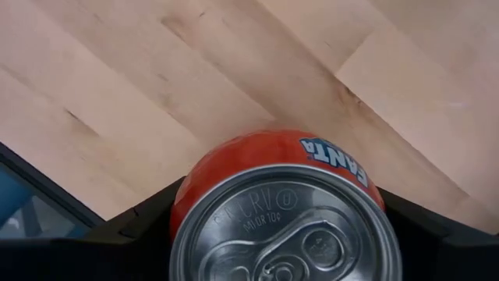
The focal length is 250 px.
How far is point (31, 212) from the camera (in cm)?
20.4
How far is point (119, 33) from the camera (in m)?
0.17
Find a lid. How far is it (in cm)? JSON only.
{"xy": [284, 225], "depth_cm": 6.2}
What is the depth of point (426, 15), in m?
0.15
